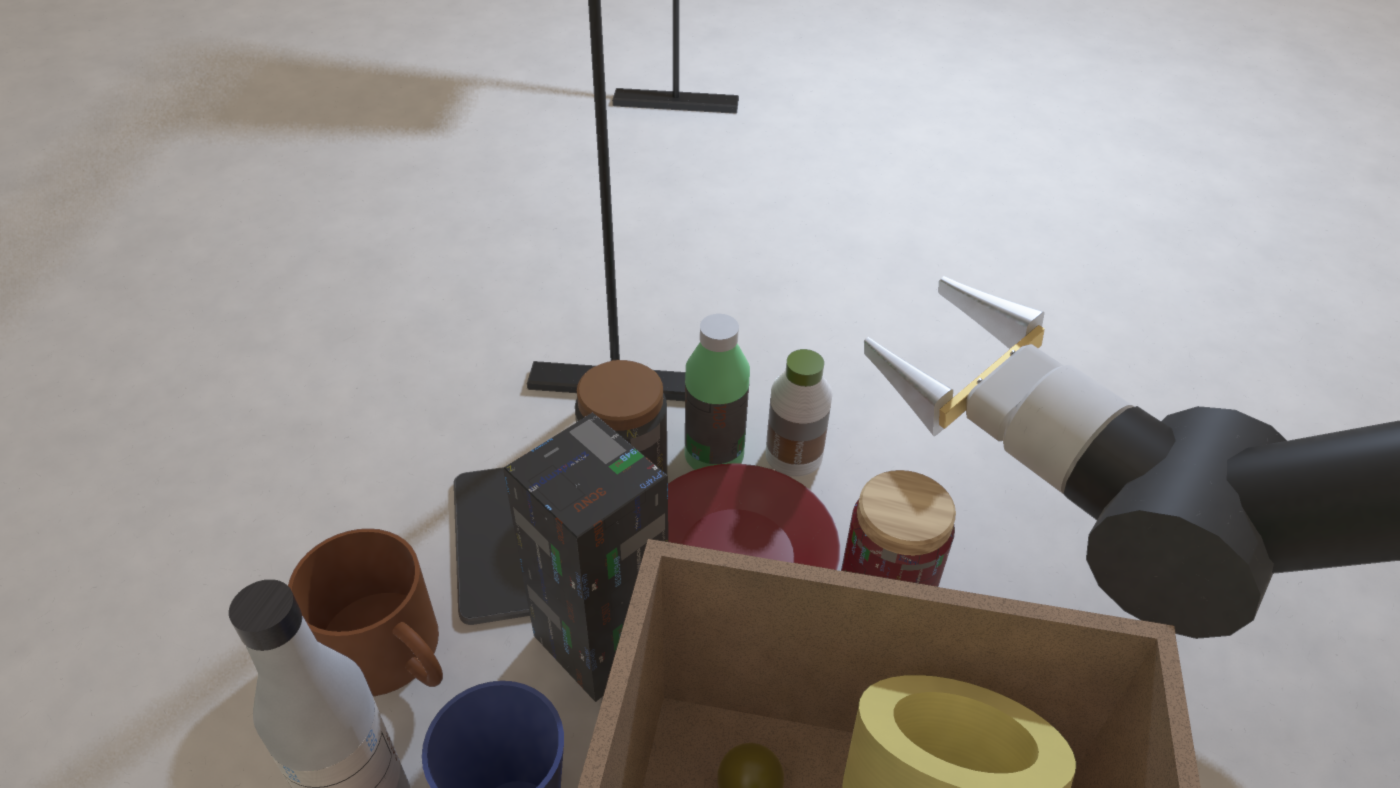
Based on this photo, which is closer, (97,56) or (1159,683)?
(1159,683)

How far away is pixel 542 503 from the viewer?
591mm

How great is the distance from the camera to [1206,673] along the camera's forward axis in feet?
2.402

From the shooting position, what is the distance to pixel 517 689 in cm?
60.0

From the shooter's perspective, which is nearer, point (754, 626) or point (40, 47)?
point (754, 626)

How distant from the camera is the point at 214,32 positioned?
1423 millimetres

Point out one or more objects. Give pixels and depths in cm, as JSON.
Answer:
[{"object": "jar", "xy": [901, 529], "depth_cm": 67.1}, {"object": "bottle", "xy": [311, 699], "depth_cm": 52.6}]

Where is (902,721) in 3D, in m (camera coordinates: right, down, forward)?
(0.113, 0.183, 0.565)

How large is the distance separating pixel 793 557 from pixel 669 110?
0.707 meters

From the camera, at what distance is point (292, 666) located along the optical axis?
508 mm

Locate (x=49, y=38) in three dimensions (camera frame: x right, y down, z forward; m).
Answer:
(-0.902, -0.493, 1.402)

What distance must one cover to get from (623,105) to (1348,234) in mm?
857

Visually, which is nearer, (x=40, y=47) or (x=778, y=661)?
(x=778, y=661)

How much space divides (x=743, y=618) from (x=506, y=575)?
23.2 cm

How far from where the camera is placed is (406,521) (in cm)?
81.8

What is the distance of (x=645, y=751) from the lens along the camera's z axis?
2.133ft

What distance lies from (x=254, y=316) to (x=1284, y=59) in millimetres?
1386

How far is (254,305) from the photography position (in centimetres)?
100.5
